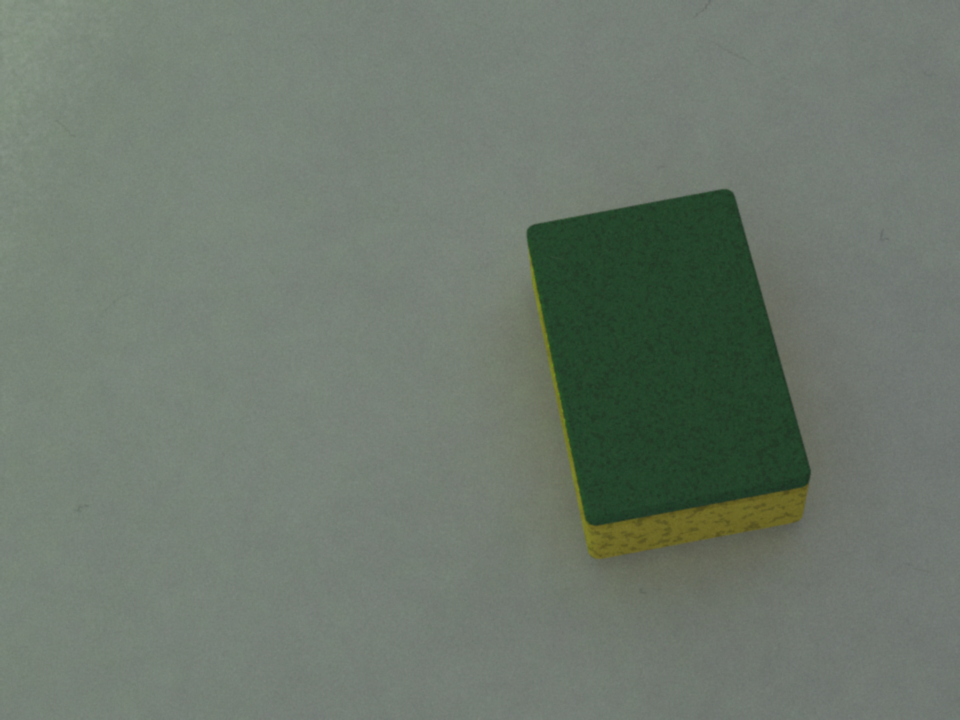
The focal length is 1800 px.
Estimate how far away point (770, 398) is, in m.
0.52
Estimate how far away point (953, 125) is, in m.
0.59
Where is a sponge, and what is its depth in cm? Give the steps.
Location: (666, 375)
Edges: (635, 205), (705, 538)
Span in the image = √((705 - 635)² + (538 - 205)²) = 340 px
Real span ≈ 10.4 cm
Distance = focal length × real span / span in the image = 1800 × 10.4 / 340 = 55.1 cm
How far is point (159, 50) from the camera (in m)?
0.64
